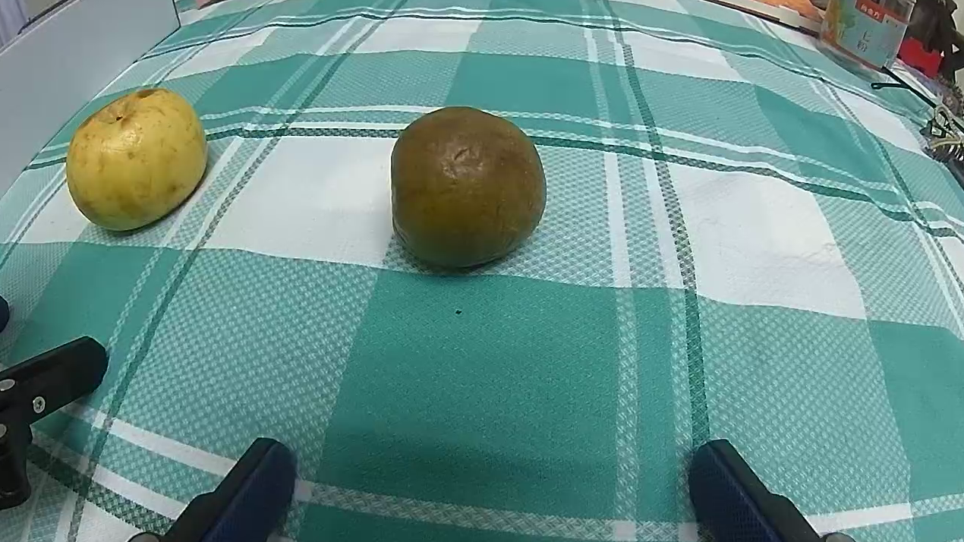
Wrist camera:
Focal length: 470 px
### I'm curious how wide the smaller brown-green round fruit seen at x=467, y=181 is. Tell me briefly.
The smaller brown-green round fruit seen at x=467, y=181 measures 43 millimetres across.

